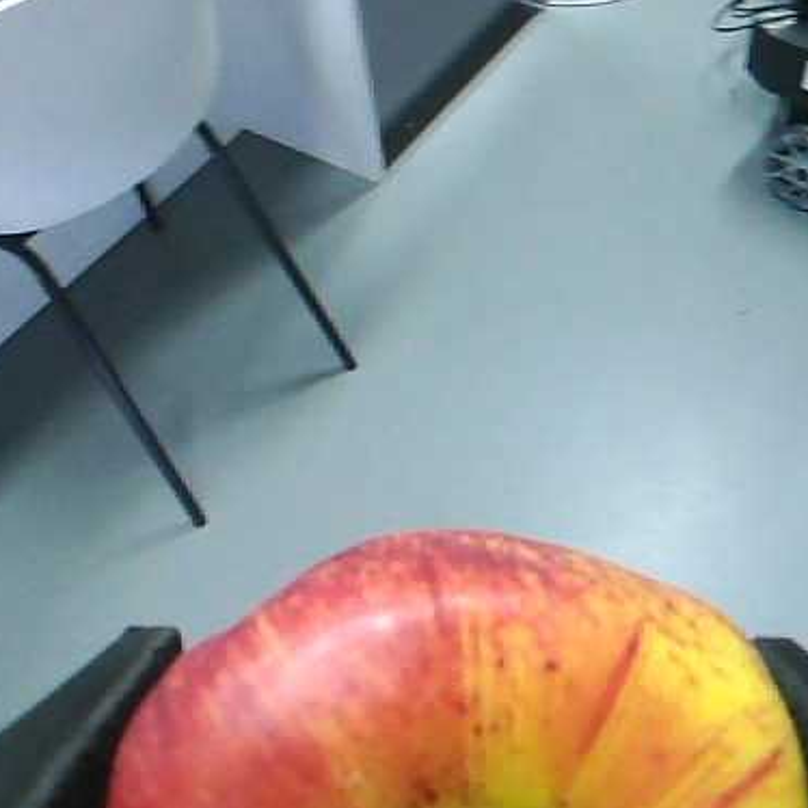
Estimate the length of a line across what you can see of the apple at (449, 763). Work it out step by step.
Physical span ≈ 6.4 cm
Edge pixels: (115, 763), (802, 763)
Apparent span = 802 - 115 = 687 px
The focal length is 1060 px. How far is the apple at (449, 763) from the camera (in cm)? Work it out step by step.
Distance = focal length * physical span / apparent span = 1060 * 6.4 / 687 = 9.9 cm
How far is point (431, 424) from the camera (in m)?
1.626
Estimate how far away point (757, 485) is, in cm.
153.2
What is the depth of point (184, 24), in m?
1.155
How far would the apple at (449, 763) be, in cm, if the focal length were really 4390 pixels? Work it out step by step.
Distance = focal length * physical span / apparent span = 4390 * 6.4 / 687 = 40.9 cm
